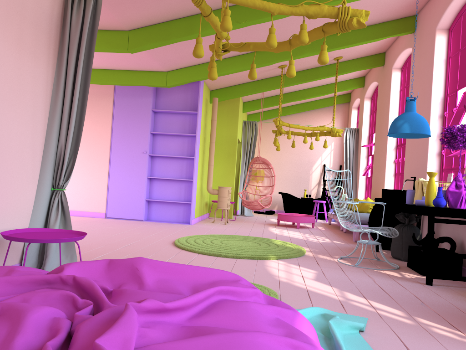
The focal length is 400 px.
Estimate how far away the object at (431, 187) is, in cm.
455.9
